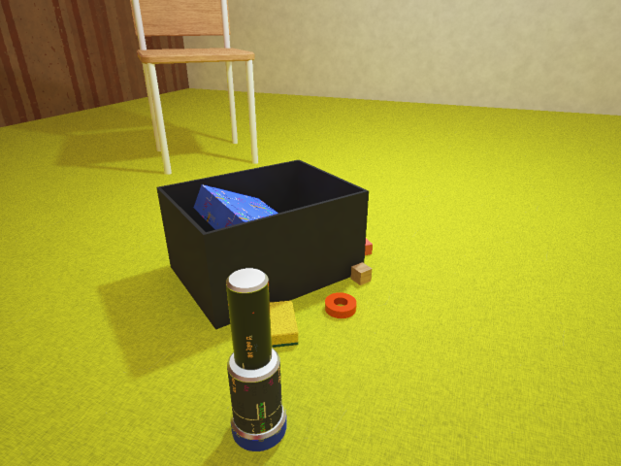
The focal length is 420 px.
> In this image, is the cube at (361, 274) over 80 inches away from the camera? Yes or no?
No.
> Could you figure out which of pixel (347, 316) and pixel (349, 382) is farther away?
Pixel (347, 316).
> What's the range from the camera to the can at (249, 318)?
20.5 inches.
> What distance is pixel (333, 265) from the camera at?
38.8 inches.
> What's farther from the viewpoint: pixel (303, 274) or pixel (567, 253)?
Pixel (567, 253).
